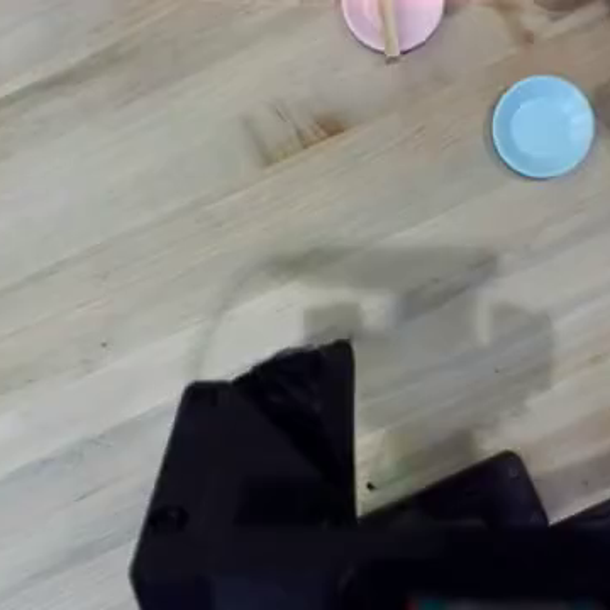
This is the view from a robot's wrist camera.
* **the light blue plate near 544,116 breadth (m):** 0.080
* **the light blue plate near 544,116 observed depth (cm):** 48.7
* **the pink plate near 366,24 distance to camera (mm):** 483
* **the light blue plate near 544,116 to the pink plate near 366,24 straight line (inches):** 6.2
